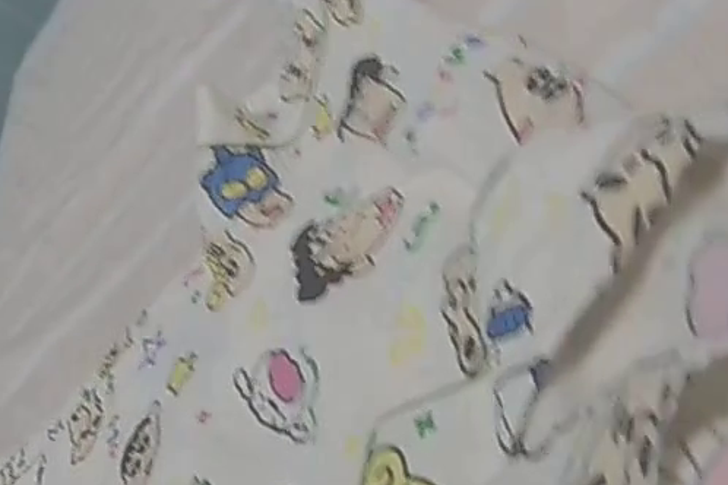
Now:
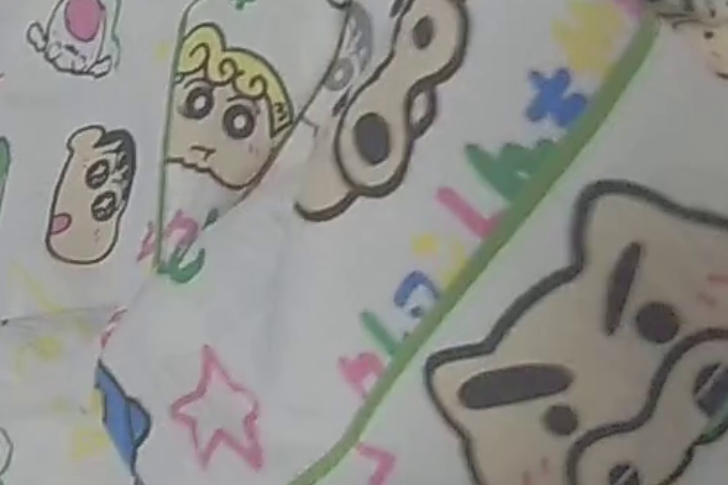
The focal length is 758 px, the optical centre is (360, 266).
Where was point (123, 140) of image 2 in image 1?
out of view
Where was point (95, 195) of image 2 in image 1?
out of view
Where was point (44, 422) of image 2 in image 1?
out of view
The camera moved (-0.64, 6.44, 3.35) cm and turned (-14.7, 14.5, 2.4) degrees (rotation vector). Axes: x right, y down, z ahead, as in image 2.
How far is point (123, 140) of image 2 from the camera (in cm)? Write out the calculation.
Same point in image 1: out of view, so can't triangulate
Depth by eye ≈ 24.0 cm
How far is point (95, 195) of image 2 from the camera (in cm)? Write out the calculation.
Same point in image 1: out of view, so can't triangulate
Depth by eye ≈ 24.1 cm
